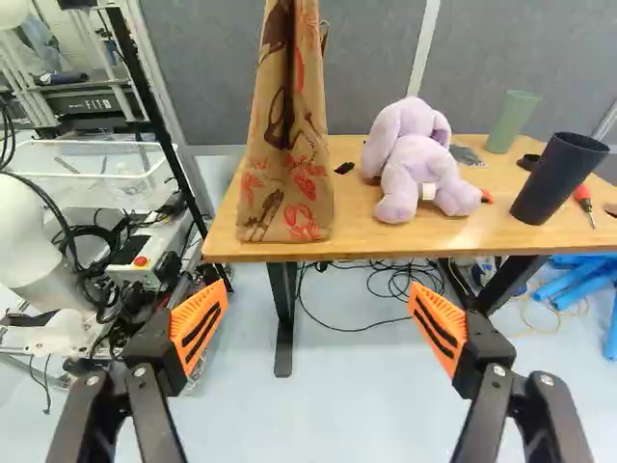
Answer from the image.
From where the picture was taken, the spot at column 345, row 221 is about 48.5 cm away.
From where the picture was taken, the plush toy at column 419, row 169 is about 45.1 cm away.
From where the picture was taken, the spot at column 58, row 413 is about 77.8 cm away.
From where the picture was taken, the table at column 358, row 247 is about 43.0 cm away.
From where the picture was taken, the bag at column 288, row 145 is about 32.9 cm away.
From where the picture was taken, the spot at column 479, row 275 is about 112.9 cm away.
